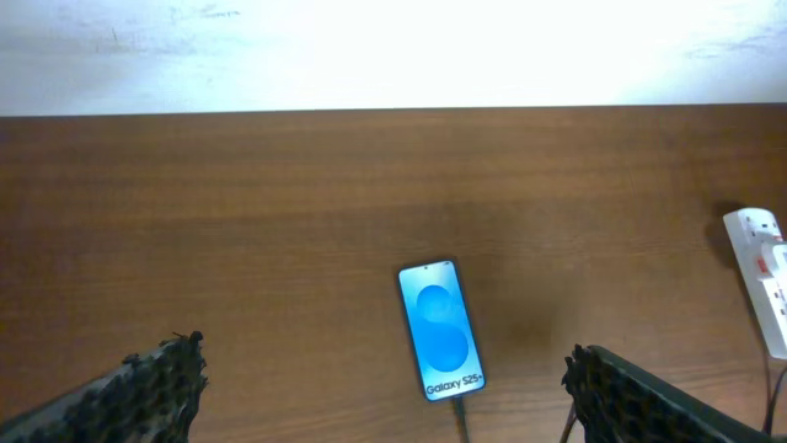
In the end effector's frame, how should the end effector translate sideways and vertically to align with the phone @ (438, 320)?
0.054 meters right, 0.250 meters down.
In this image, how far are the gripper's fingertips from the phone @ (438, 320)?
Approximately 0.405 meters.
